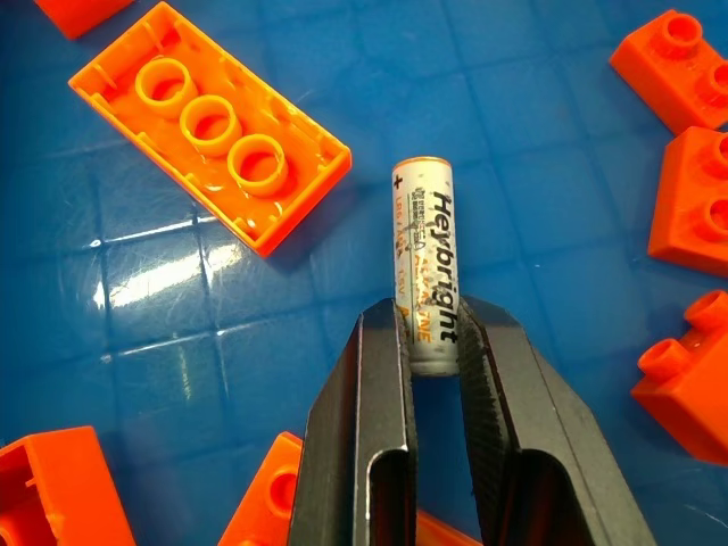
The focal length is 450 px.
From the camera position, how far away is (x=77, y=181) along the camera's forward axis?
11.9 centimetres

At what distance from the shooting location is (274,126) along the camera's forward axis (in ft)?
0.380

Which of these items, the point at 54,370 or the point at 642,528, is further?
the point at 54,370

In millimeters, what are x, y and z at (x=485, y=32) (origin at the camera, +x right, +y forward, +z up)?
(38, 134, 73)

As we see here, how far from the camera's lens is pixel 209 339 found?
111 millimetres

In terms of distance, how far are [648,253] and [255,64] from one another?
119 millimetres

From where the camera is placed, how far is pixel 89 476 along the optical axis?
9.1 cm

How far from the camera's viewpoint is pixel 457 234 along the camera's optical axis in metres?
0.118

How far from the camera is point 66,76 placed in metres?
0.125

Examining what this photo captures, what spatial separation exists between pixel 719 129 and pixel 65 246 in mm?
179

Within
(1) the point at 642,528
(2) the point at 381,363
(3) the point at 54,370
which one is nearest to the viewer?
(1) the point at 642,528

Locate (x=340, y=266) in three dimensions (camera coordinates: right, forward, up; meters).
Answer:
(-0.004, 0.114, 0.002)

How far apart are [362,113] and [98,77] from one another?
0.228ft

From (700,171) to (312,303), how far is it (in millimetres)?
104

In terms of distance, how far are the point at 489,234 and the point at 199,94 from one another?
0.085 m

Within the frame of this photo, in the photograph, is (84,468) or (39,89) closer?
(84,468)

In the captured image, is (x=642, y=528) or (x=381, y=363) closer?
(x=642, y=528)

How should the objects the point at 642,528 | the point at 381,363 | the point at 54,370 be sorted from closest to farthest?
the point at 642,528 → the point at 381,363 → the point at 54,370

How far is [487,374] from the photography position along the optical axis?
0.071 metres

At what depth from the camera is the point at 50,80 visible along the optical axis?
124mm

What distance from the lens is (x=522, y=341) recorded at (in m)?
0.076

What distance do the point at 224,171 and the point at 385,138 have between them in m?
0.044

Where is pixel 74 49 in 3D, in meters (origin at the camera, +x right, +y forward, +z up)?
(-0.081, 0.126, 0.064)
